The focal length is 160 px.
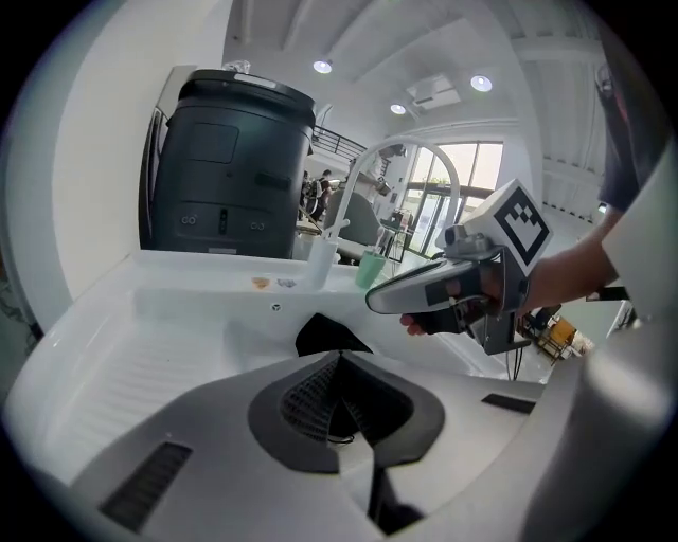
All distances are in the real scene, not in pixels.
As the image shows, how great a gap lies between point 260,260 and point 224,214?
0.273m

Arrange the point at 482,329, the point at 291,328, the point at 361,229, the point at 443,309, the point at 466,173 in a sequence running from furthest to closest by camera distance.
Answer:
1. the point at 466,173
2. the point at 361,229
3. the point at 291,328
4. the point at 443,309
5. the point at 482,329

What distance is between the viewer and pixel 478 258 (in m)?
0.109

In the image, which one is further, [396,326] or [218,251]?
[218,251]

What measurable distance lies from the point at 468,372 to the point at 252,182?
74.8 centimetres

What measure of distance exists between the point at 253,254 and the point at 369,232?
0.626m

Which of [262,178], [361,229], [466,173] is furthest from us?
[466,173]

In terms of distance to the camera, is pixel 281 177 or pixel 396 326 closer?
pixel 396 326

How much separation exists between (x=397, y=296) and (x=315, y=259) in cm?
22.3

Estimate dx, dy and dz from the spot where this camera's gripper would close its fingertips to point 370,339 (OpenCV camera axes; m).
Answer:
(0.087, 0.139, 0.324)

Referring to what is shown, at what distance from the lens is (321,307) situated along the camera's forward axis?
0.362 m

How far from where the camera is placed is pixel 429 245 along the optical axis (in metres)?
5.049

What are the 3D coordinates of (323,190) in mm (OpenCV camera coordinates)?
(-338, -2070, 3722)

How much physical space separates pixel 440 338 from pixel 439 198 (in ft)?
20.232

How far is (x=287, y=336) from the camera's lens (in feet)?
1.125

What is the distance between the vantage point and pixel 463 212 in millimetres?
4013

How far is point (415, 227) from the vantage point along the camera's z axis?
5.548 meters

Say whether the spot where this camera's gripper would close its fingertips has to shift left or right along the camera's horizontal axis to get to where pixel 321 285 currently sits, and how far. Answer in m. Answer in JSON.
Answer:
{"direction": "left", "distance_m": 0.043}

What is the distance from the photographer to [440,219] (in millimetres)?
4738

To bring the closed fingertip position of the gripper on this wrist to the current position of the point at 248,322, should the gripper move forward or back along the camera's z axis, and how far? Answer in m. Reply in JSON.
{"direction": "forward", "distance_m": 0.181}

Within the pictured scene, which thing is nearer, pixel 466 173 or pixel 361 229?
pixel 361 229

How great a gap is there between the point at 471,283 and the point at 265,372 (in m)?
0.161

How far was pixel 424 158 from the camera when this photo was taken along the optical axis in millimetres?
4981

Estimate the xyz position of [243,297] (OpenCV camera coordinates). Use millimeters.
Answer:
(-178, 48, 276)

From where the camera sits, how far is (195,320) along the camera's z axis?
0.230 metres

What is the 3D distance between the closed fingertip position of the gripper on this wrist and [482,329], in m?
0.131

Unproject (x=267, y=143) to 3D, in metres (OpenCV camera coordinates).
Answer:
(-0.229, -0.426, 0.416)
